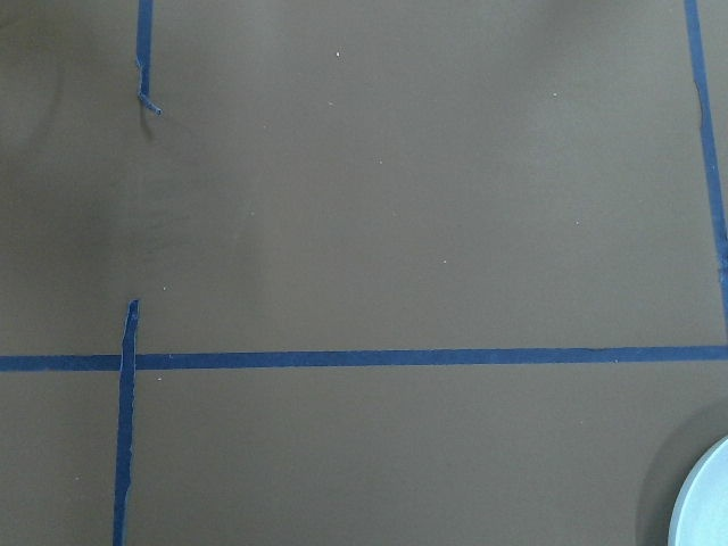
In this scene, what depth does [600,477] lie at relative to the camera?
0.343 m

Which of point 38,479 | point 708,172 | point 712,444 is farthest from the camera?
point 708,172

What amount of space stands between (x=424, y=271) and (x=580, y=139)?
0.483 feet

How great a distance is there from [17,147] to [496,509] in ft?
1.277

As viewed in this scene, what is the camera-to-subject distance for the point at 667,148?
376 millimetres

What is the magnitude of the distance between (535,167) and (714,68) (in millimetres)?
162

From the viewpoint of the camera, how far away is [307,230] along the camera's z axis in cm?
35.1

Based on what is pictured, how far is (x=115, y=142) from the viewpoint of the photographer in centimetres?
35.1

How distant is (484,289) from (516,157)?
0.315 ft

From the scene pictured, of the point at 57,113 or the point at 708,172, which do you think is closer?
the point at 57,113

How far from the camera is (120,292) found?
0.338 meters

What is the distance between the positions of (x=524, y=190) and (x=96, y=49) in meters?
0.308

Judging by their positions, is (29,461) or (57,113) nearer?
(29,461)

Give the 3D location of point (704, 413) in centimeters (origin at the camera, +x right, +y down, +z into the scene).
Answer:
(22.8, 9.2, 35.3)

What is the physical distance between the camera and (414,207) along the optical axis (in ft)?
1.174

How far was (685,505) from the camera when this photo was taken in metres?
0.334

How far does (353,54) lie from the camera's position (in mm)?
370

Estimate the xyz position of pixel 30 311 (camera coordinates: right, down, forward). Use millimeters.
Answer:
(-211, 22, 333)

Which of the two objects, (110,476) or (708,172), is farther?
(708,172)

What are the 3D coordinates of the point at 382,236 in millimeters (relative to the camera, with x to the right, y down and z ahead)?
(12, -27, 354)

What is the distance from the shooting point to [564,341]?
1.157ft

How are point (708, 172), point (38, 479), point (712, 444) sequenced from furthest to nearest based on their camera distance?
point (708, 172)
point (712, 444)
point (38, 479)

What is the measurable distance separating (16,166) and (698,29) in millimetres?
493
